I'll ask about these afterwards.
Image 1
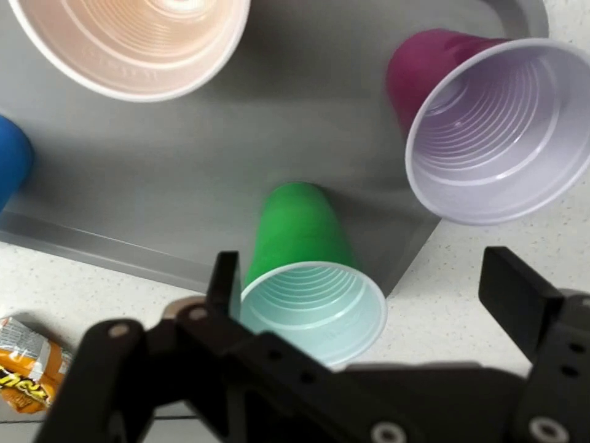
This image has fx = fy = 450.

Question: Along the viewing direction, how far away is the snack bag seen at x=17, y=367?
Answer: It's 38.1cm away.

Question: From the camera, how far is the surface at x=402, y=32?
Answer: Looks like 29.6cm.

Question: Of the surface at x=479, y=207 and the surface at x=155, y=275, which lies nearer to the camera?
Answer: Pretty sure it's the surface at x=479, y=207.

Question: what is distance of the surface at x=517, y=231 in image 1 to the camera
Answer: 39.9cm, roughly.

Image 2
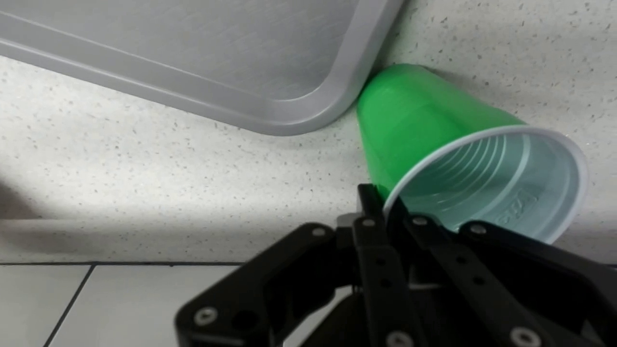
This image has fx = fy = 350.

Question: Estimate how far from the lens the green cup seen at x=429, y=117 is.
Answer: Roughly 15.0cm from the viewpoint.

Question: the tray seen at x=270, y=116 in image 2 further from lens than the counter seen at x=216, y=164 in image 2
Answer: No.

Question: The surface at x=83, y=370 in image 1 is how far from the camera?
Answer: Roughly 9.0cm from the viewpoint.

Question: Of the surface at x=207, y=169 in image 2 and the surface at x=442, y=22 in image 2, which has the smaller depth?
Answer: It's the surface at x=442, y=22 in image 2.

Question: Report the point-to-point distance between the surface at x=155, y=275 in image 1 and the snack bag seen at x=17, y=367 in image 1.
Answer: Somewhere around 14.5cm.

